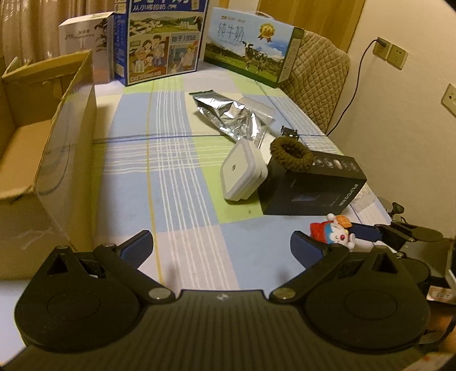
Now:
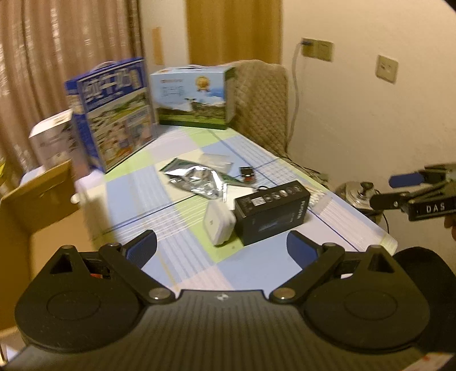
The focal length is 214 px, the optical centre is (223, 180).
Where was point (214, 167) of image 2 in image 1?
[254, 110]
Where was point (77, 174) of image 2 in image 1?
[95, 77]
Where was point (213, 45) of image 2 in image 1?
[286, 5]
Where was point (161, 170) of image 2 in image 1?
[191, 94]
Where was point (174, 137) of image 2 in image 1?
[216, 76]
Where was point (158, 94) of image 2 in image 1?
[214, 29]
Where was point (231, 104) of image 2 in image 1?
[289, 64]
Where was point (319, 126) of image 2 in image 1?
[365, 129]
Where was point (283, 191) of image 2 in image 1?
[337, 162]
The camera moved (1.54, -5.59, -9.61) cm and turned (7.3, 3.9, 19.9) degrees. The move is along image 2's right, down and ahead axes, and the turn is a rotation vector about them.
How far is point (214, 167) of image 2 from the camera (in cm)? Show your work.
Same point in image 1: (254, 110)
Lens distortion: small
Without the rotation = (254, 110) rotated by (-7.3, -3.9, -19.9) degrees = (219, 135)
Shift in y = 135 − 167 = -32 px
Pixels from centre = 135 − 180 = -45 px
Depth = (focal length × move down − pixels from centre × move ahead) ÷ shift = (214 × (-5.59) − (-45) × (-9.61)) ÷ (-32) = (-1196.26 − 432.45) ÷ (-32) = -1628.71 ÷ (-32) = 50.9 cm
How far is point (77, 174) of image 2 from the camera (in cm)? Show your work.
Same point in image 1: (95, 77)
Lens distortion: too large to triangulate
Depth by eye ≈ 51.9 cm
